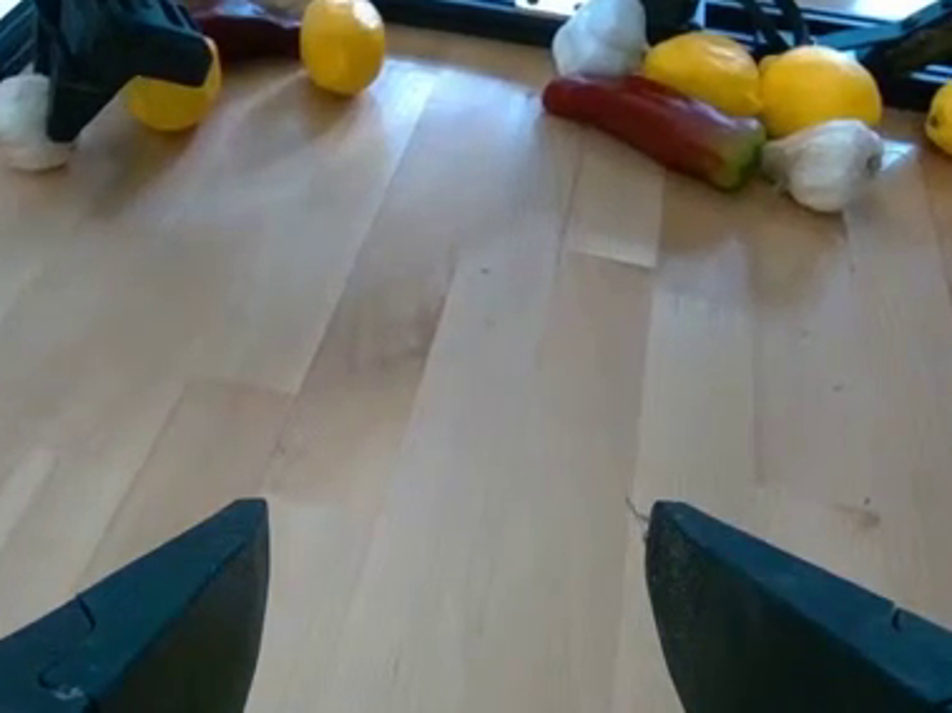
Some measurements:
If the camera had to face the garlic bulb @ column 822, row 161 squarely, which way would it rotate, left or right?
right
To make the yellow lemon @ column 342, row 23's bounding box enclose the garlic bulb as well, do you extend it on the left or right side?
right
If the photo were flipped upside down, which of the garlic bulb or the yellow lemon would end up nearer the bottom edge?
the yellow lemon
